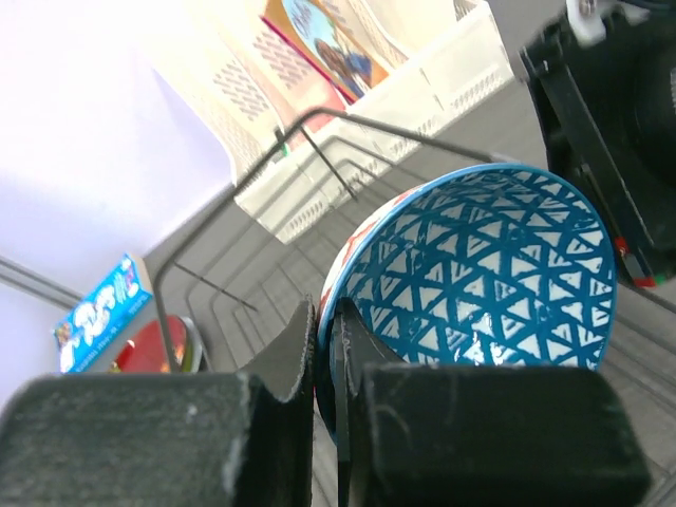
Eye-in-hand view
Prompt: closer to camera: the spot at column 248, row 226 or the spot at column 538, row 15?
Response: The spot at column 538, row 15

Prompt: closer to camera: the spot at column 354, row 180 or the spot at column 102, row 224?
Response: The spot at column 354, row 180

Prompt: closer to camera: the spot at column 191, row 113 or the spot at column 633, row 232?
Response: The spot at column 633, row 232

